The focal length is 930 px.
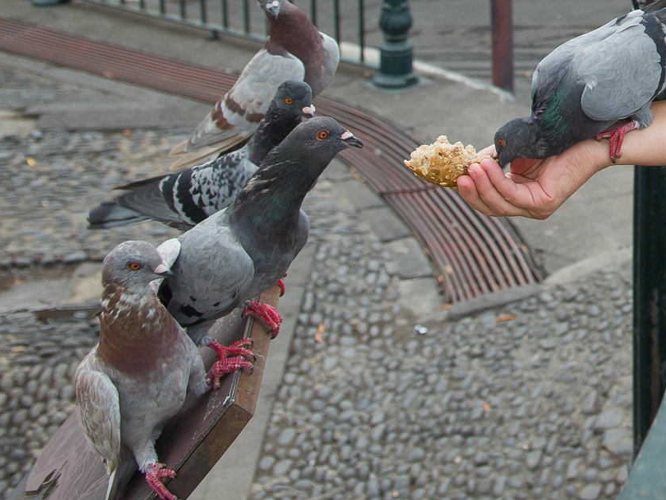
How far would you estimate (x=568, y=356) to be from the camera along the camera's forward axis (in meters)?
3.78

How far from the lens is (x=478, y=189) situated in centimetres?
213

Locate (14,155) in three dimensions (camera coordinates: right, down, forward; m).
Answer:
(-1.92, -0.57, 5.62)

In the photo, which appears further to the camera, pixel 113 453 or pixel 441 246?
pixel 441 246

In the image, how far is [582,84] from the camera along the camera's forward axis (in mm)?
2345

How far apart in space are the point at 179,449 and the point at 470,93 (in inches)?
179

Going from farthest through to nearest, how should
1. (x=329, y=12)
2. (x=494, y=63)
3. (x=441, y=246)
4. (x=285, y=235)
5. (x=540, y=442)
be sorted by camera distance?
(x=329, y=12)
(x=494, y=63)
(x=441, y=246)
(x=540, y=442)
(x=285, y=235)

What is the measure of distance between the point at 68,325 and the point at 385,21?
10.9 feet

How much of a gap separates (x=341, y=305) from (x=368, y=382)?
53cm

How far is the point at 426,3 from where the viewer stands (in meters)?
9.45

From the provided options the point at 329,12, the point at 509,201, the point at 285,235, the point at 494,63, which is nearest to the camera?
the point at 509,201

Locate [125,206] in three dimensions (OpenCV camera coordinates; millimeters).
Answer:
(-713, -148, 3197)

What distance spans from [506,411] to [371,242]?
1.40 meters

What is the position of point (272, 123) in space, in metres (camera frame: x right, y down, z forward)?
(-0.19, -0.39, 2.84)

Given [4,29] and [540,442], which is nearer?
[540,442]

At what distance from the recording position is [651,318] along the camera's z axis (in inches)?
108

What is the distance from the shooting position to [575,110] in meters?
2.36

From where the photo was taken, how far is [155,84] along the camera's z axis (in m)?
6.61

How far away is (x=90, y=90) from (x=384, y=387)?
3.80 metres

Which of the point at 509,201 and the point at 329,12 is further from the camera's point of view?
the point at 329,12

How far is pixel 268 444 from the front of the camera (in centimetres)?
353

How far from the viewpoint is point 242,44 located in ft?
24.2

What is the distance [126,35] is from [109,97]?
1411mm
